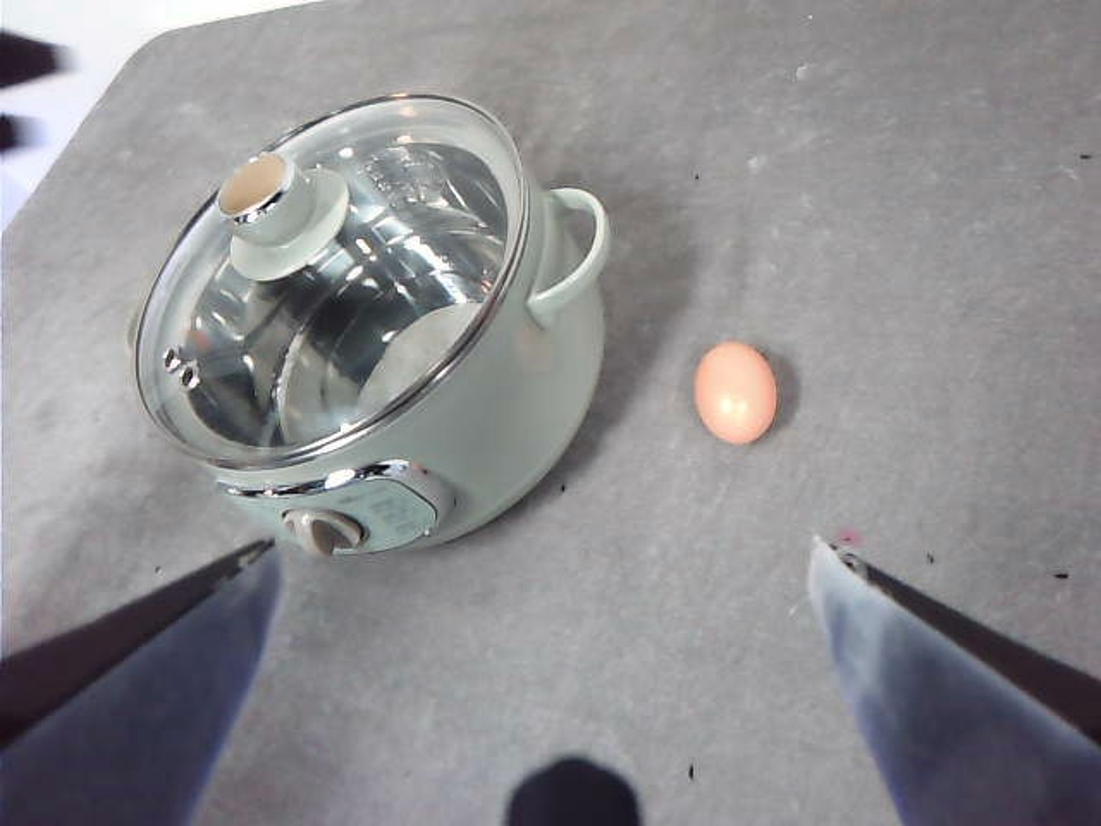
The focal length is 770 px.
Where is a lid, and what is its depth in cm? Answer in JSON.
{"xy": [336, 277], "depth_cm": 50.0}
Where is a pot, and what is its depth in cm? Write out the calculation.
Location: (467, 432)
Edges: (241, 506), (521, 156)
Apparent size = sqrt((521 - 241)^2 + (506 - 156)^2) = 448 px
True size ≈ 22.8 cm
Distance = focal length * true size / apparent size = 770 * 22.8 / 448 = 39.2 cm
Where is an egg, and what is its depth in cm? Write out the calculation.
Location: (738, 393)
Edges: (736, 341), (736, 444)
Apparent size = 444 - 341 = 103 px
True size ≈ 5.6 cm
Distance = focal length * true size / apparent size = 770 * 5.6 / 103 = 41.9 cm
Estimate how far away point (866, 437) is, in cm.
40.1
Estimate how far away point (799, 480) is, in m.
0.403
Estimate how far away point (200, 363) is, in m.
0.440
